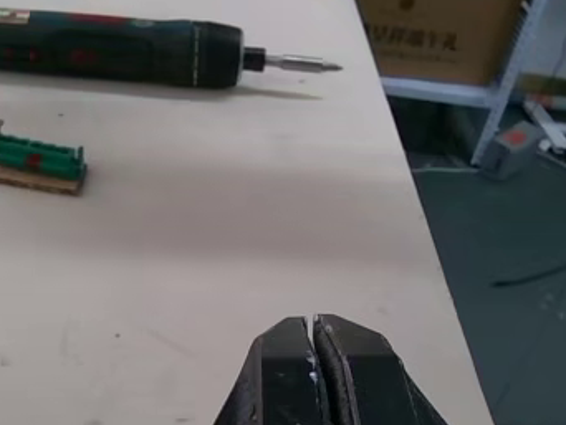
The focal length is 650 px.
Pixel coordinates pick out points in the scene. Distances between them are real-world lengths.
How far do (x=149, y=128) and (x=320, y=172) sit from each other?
101 millimetres

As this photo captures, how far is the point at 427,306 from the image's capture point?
30.1cm

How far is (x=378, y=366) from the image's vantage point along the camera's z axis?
0.07m

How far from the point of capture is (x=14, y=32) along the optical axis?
0.39 metres

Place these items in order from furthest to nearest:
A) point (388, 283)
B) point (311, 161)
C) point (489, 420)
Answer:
point (311, 161) > point (388, 283) > point (489, 420)

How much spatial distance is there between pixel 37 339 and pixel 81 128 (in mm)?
156

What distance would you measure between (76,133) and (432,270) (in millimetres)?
205

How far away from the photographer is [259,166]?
1.211ft

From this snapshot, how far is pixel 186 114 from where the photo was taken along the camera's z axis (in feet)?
1.31

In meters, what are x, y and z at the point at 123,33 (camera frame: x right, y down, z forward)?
(-0.096, -0.107, 0.401)

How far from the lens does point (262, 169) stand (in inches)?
14.49

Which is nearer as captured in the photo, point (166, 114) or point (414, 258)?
point (414, 258)

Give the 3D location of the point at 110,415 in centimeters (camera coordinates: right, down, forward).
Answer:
(-6.2, 7.2, 22.4)

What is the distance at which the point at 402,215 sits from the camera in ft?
1.17

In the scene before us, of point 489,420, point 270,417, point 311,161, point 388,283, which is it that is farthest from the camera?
point 311,161

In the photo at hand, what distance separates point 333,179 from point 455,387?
0.480 feet

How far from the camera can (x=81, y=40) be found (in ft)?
1.30

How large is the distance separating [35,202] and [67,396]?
0.12 meters

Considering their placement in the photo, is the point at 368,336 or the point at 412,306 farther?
the point at 412,306

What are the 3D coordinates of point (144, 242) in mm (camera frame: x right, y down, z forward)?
(-64, 14, 301)

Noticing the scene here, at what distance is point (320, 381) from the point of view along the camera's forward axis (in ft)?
0.24

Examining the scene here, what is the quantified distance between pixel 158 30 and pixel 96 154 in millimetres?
101

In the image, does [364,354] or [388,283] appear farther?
[388,283]
